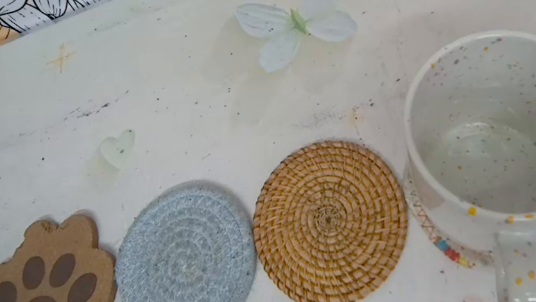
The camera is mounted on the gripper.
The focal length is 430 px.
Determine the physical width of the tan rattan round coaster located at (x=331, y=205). 0.11 m
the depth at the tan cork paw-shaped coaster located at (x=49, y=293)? 0.32 m
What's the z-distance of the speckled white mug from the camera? 0.28 m
